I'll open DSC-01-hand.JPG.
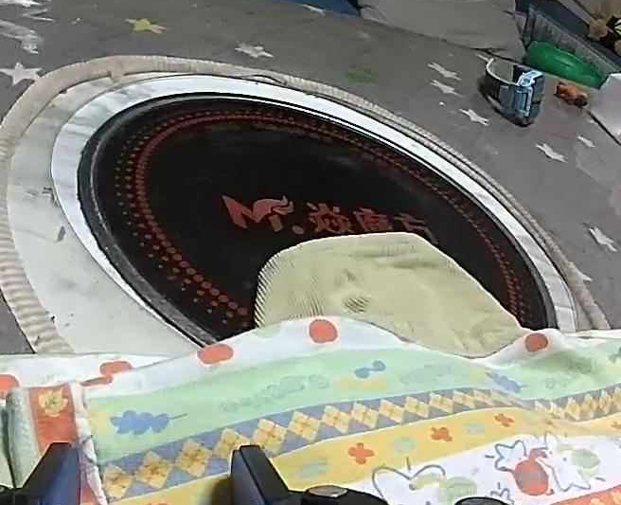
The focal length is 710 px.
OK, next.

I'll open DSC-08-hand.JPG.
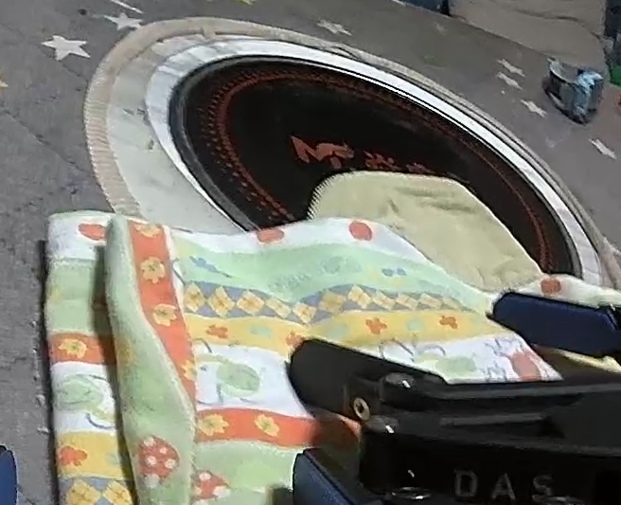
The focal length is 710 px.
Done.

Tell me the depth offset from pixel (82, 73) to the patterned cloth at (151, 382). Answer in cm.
-15.2 cm
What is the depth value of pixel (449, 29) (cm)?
65.7 cm
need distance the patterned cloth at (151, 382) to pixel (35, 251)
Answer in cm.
7.6 cm
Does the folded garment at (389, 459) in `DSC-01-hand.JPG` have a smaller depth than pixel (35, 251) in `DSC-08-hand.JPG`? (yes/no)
Yes
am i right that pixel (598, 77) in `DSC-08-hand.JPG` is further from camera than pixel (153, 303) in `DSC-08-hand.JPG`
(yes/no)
Yes
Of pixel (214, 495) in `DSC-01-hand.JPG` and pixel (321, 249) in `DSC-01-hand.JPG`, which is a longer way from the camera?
Pixel (321, 249) in `DSC-01-hand.JPG`
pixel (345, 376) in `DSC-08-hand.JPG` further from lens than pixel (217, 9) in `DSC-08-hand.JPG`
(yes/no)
No
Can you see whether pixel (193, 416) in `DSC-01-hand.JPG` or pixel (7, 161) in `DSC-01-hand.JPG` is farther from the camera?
Pixel (7, 161) in `DSC-01-hand.JPG`
